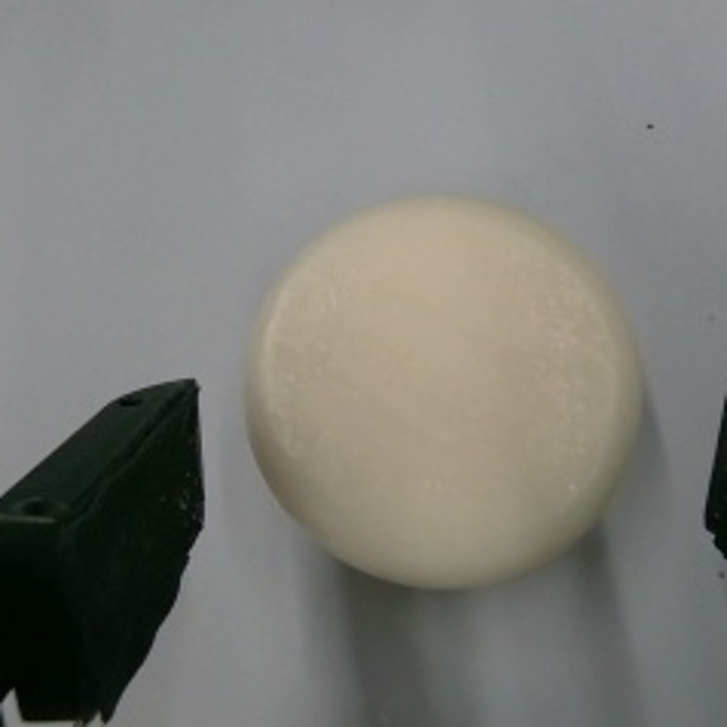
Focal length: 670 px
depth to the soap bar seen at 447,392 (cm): 10.0
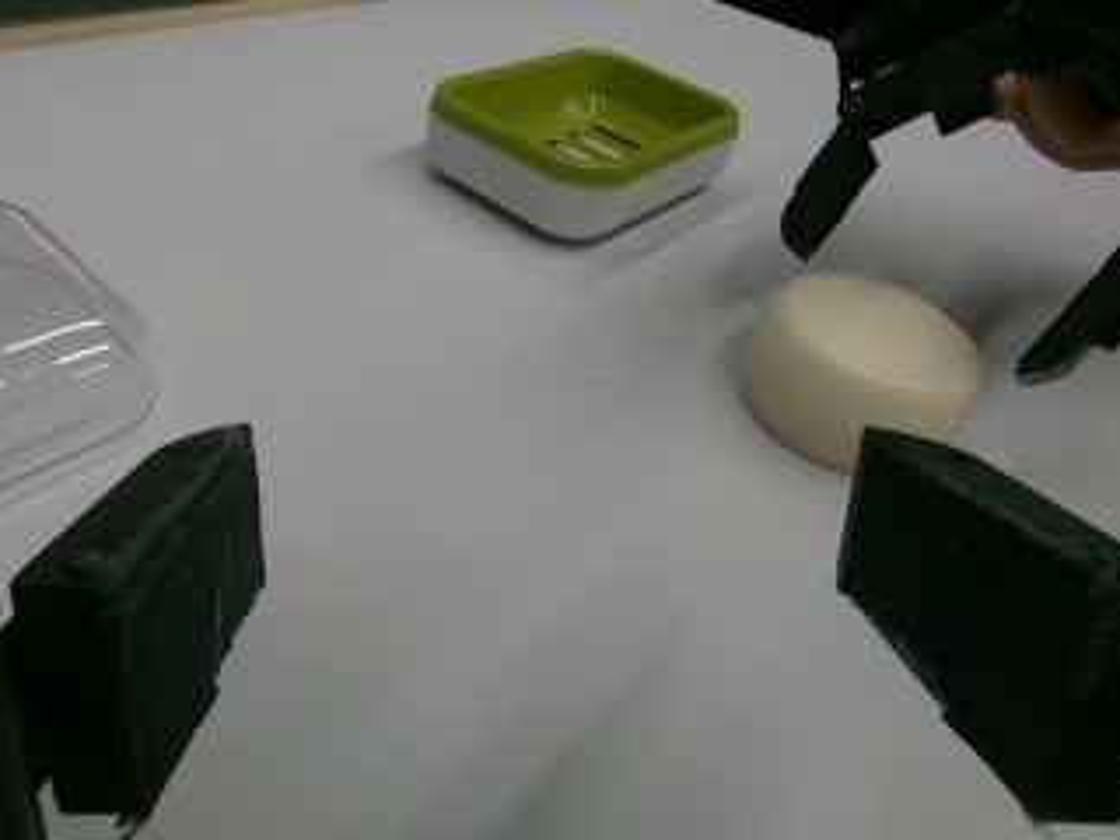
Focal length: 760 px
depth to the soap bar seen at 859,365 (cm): 21.6
